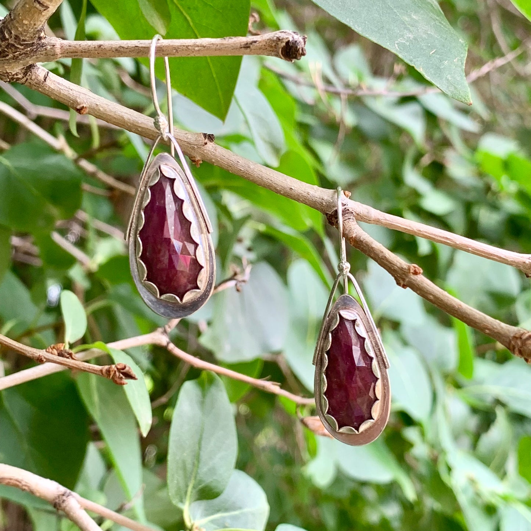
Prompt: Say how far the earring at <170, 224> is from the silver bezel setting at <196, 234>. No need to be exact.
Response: approx. 5 mm

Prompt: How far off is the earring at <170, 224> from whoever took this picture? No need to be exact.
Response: approx. 131 mm

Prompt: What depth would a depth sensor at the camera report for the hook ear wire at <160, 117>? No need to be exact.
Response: approx. 127 mm

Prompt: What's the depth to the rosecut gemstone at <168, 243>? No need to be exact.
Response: approx. 131 mm

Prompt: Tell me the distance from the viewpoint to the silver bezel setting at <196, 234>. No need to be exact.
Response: approx. 132 mm

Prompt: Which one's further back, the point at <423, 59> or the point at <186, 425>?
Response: the point at <186, 425>

